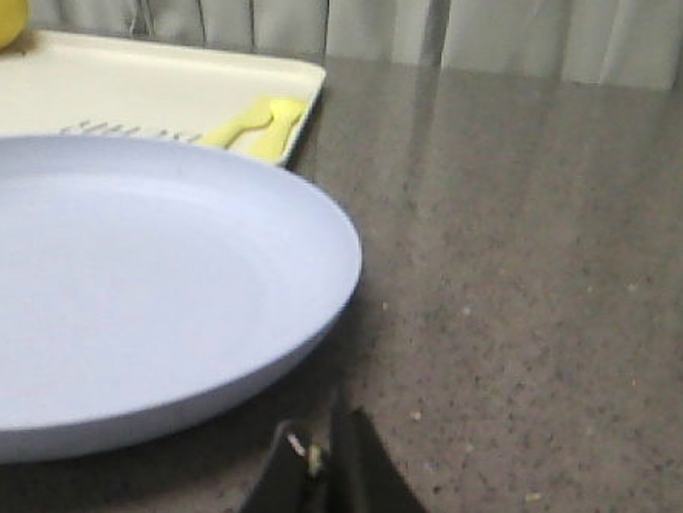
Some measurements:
Q1. Is the plate located at [42, 295] on the gripper's right or left side?
A1. Left

Q2. How much more must the gripper move forward for its fingers to be level with the plate located at [42, 295]? Roughly is fine.
A2. 18 centimeters

